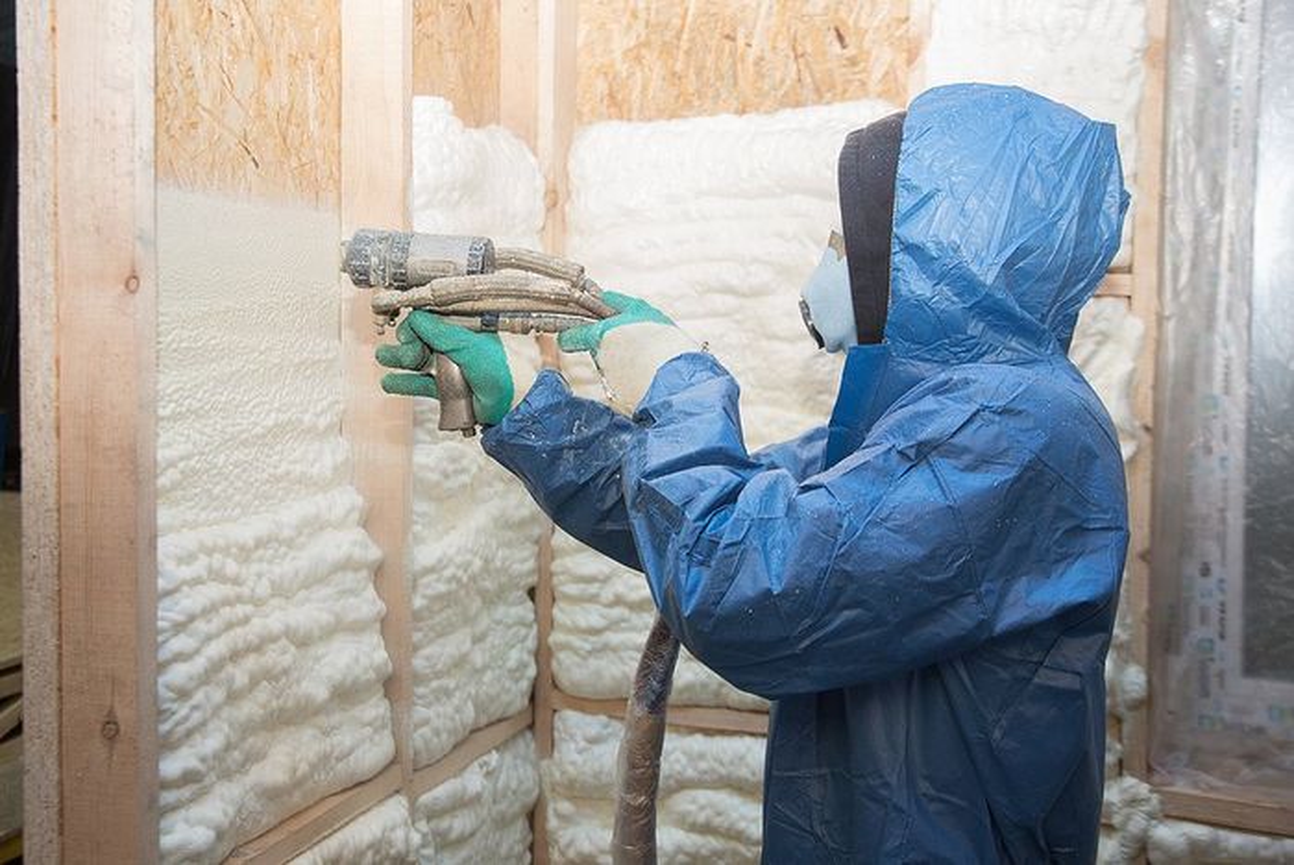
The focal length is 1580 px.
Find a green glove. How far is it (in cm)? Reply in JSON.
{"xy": [464, 353], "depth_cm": 171.1}
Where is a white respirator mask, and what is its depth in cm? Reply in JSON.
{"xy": [830, 300], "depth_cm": 169.4}
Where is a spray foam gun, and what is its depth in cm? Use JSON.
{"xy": [468, 294], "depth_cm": 167.2}
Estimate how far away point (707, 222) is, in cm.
240.6
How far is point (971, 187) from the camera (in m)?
1.547
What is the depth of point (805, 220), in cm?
234.2
